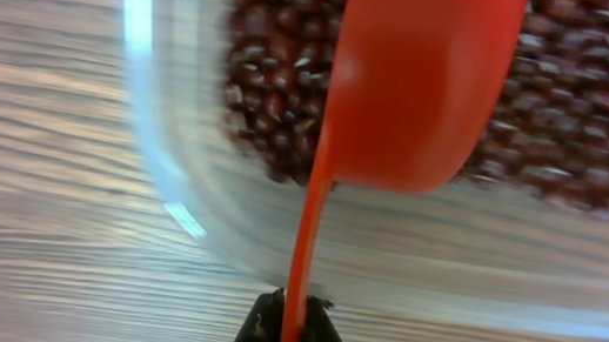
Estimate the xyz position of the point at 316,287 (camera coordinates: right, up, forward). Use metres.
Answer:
(0.006, -0.054, 0.176)

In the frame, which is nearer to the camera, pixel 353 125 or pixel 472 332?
pixel 353 125

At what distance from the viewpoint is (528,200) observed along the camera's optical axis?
0.157 m

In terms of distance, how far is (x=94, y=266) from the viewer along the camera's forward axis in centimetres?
17.2

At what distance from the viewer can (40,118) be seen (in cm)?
14.5

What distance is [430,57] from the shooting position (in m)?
0.093

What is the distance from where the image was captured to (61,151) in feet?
0.491

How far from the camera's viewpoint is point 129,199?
0.519 ft

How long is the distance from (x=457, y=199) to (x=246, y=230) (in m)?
0.089

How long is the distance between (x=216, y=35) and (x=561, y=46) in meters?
0.105

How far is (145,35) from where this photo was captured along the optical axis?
0.434ft

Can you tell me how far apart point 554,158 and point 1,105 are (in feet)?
0.639

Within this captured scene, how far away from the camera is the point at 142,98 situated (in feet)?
0.463

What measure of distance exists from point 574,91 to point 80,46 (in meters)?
0.161

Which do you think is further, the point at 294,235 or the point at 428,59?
the point at 294,235

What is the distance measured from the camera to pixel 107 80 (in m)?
0.139

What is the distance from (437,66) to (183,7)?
8.6cm

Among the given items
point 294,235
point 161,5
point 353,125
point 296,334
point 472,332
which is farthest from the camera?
point 472,332

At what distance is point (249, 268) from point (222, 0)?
11.1 cm

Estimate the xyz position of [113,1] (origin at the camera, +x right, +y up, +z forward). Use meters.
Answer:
(-0.065, 0.057, 0.128)

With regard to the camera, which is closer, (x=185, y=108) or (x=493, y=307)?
(x=185, y=108)

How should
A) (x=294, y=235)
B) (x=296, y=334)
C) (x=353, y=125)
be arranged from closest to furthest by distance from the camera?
(x=296, y=334)
(x=353, y=125)
(x=294, y=235)

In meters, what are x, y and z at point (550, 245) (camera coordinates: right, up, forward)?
(0.106, -0.032, 0.165)
